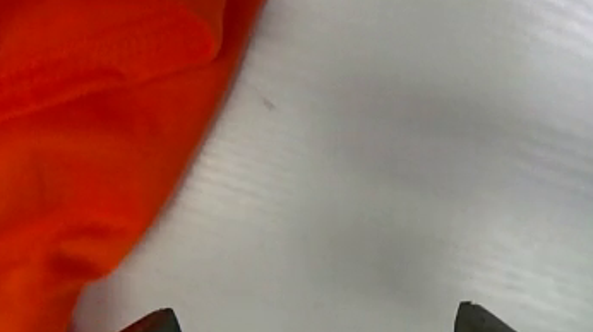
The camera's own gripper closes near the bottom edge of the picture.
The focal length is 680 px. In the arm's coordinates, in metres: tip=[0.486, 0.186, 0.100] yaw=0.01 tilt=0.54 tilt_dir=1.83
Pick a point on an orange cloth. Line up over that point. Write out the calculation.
Orange cloth: pixel (91, 4)
Spot straight below the gripper: (355, 222)
Error right in the image: about -0.070 m
Error up in the image: about 0.066 m
Image right, in the arm's axes = (cos(yaw), sin(yaw)) = (cos(0.01), sin(0.01)) = (1.000, 0.010)
Image up, in the arm's axes = (-sin(yaw), cos(yaw)) = (-0.010, 1.000)
Move = error right * image right + error up * image up = -0.070 * (1.000, 0.010) + 0.066 * (-0.010, 1.000) = (-0.071, 0.065) m
Goal = tip + move = (0.486, 0.186) + (-0.071, 0.065) = (0.415, 0.251) m
Distance to move = sqrt((-0.071)^2 + 0.065^2) = 0.096 m
Lined up before moving (within 0.02 m)? 0.096 >= 0.02, so no
